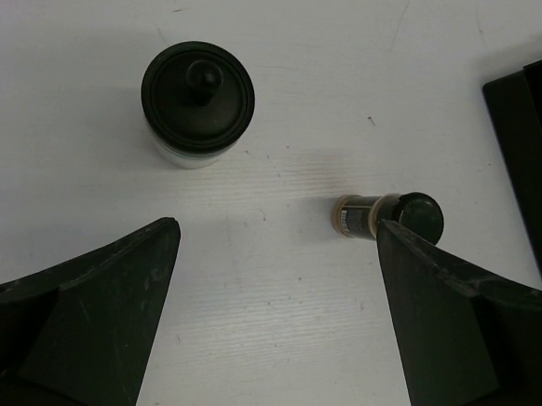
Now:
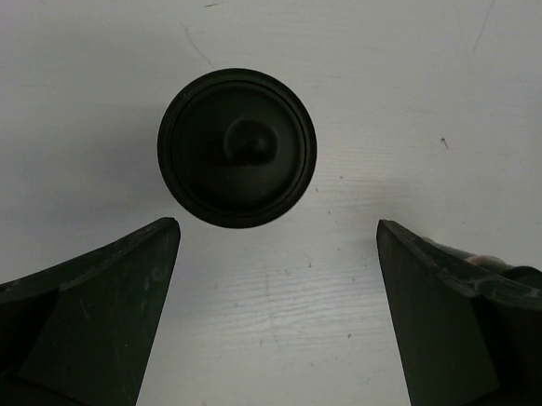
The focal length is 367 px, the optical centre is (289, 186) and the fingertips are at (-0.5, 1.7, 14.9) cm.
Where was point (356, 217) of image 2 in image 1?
[300, 179]
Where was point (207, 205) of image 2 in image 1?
[177, 136]
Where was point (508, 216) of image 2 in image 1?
[426, 180]
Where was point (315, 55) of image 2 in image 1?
[263, 50]
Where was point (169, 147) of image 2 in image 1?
[149, 94]
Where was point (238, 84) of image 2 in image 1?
[197, 52]
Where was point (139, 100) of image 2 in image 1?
[119, 83]
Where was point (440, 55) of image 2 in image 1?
[364, 51]
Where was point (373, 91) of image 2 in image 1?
[311, 79]
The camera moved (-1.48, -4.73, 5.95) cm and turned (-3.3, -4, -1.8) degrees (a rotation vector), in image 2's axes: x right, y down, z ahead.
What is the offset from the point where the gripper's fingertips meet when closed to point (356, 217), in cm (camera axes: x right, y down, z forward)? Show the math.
In image 1: (300, 179)
Lens distortion: small
Corrected for the turn = (300, 179) rotated by (3.3, 4, 1.8) degrees = (326, 158)
Parallax in y = 158 - 217 = -59 px
Pixels from centre = 158 - 186 = -28 px
Depth = (focal length * move down - pixels from centre * move ahead) / parallax = (367 * (-4.73) - (-28) * 5.95) / (-59) = (-1735.91 - (-166.6)) / (-59) = -1569.31 / (-59) = 26.6 cm
Right of the camera = (x - centre x) * depth / focal length = (356 - 289) * 26.6 / 367 = 4.9 cm
Down from the camera = (y - centre y) * depth / focal length = (217 - 186) * 26.6 / 367 = 2.2 cm
Offset = (right, down, depth) - fingertips = (4.9, 2.2, 26.6) - (-0.5, 1.7, 14.9) = (5.4, 0.5, 11.7) cm
Between the fingers? no
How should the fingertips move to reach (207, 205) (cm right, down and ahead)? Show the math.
In image 1: (177, 136)
Lens distortion: small
Corrected for the turn = (177, 136) rotated by (3.3, 4, 1.8) degrees = (205, 112)
Parallax in y = 112 - 205 = -93 px
Pixels from centre = 112 - 186 = -74 px
Depth = (focal length * move down - pixels from centre * move ahead) / parallax = (367 * (-4.73) - (-74) * 5.95) / (-93) = (-1735.91 - (-440.3)) / (-93) = -1295.61 / (-93) = 13.9 cm
Right of the camera = (x - centre x) * depth / focal length = (207 - 289) * 13.9 / 367 = -3.1 cm
Down from the camera = (y - centre y) * depth / focal length = (205 - 186) * 13.9 / 367 = 0.7 cm
Offset = (right, down, depth) - fingertips = (-3.1, 0.7, 13.9) - (-0.5, 1.7, 14.9) = (-2.6, -1.0, -1.0) cm
Between the fingers? maybe
